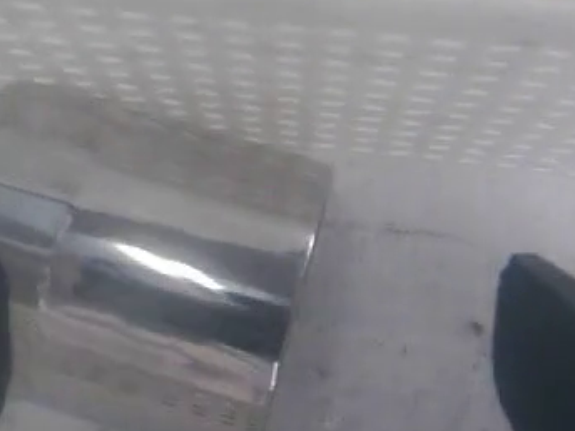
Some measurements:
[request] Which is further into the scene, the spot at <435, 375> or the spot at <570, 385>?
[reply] the spot at <435, 375>
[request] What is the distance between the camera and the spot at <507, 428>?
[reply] 238 mm
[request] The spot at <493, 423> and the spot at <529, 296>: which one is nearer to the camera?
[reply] the spot at <529, 296>
